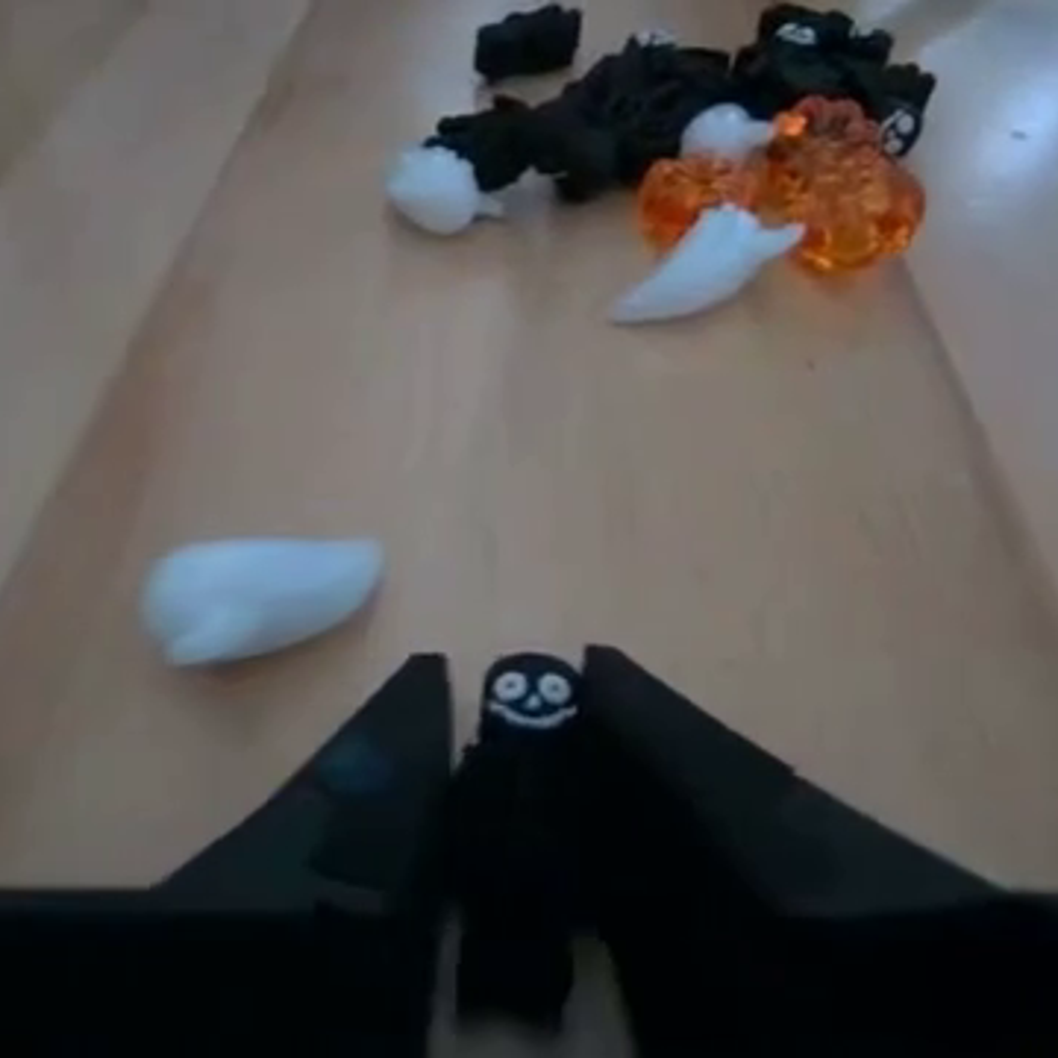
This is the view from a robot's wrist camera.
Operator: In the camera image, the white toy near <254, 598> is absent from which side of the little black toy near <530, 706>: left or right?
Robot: right
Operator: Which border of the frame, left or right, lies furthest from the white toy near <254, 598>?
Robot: right
